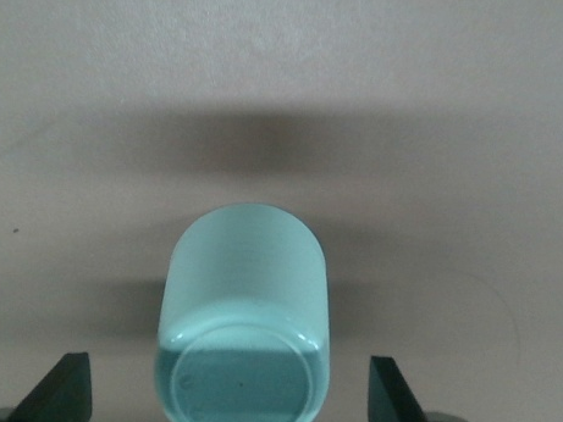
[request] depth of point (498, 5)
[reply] 20.0 cm
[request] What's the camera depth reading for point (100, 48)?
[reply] 19.6 cm
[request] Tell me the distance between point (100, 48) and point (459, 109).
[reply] 15.9 cm
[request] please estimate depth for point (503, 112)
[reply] 21.3 cm
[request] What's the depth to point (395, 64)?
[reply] 20.5 cm
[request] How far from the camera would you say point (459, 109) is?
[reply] 21.2 cm
